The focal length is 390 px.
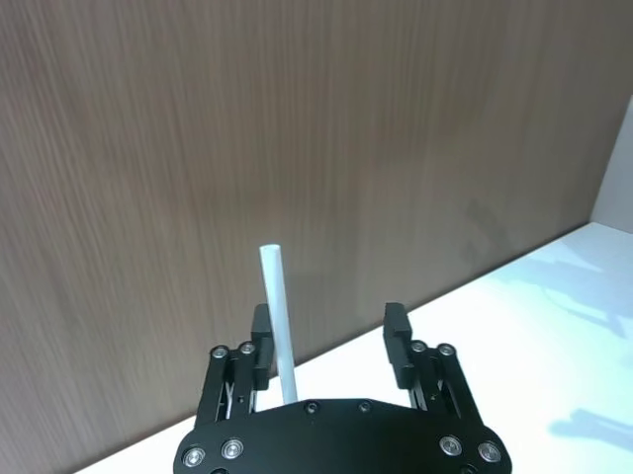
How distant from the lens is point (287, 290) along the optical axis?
342 millimetres

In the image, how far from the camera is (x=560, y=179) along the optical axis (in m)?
0.56

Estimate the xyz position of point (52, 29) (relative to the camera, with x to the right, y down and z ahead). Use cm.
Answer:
(-12.8, -10.2, 18.8)

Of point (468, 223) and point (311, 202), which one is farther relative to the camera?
point (468, 223)

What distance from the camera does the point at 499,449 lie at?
0.12 m

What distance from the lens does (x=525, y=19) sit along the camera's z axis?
38.0 centimetres

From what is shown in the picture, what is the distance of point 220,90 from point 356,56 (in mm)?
110

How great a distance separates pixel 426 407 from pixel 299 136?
0.674ft

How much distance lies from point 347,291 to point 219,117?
0.21 m

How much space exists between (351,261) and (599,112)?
45.3 cm

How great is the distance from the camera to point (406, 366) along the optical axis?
16.0cm

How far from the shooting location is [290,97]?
27.2 centimetres

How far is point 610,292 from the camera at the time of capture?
1.639ft

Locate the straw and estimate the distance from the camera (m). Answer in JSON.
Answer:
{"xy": [278, 316], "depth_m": 0.158}

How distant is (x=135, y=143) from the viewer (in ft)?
0.75

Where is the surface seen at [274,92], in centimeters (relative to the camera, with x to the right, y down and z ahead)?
(-2.8, -10.0, 26.4)

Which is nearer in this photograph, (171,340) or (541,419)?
(171,340)

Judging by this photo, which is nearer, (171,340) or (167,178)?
(167,178)
